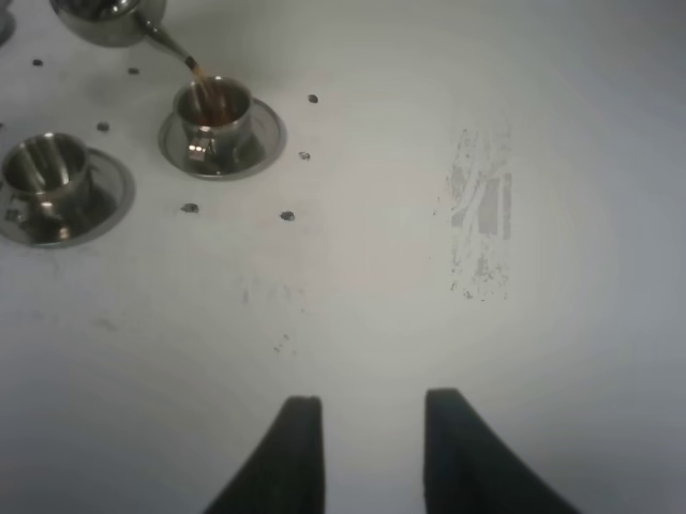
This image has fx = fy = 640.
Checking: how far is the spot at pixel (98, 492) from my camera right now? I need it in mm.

Its depth is about 341 mm.

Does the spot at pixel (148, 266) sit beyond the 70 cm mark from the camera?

no

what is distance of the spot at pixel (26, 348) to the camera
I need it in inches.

Around 15.4 in.

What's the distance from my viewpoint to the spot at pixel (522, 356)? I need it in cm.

Somewhere near 39.1 cm.

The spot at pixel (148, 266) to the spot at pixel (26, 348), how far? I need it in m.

Estimated: 0.087 m.

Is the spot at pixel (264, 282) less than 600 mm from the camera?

yes

